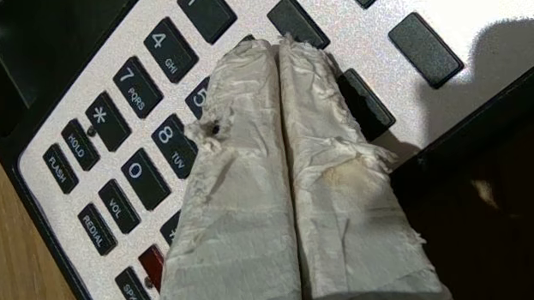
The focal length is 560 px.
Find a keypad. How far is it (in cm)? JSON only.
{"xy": [135, 83], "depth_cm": 15.0}
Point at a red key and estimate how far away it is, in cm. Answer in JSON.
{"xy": [150, 257], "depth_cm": 15.1}
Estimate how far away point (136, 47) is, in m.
0.15
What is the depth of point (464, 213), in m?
0.15
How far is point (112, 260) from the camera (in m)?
0.16
